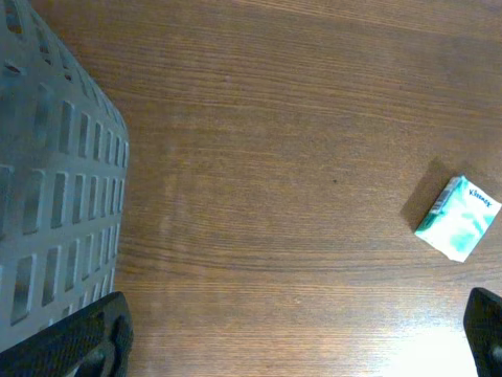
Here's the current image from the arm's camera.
For pointing at the grey slotted basket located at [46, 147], the required shift in the wrist image is up.
To grasp the grey slotted basket, the jaws have to slide left.
The grey slotted basket lies ahead of the gripper tips, along the gripper axis, by 7.2 centimetres.
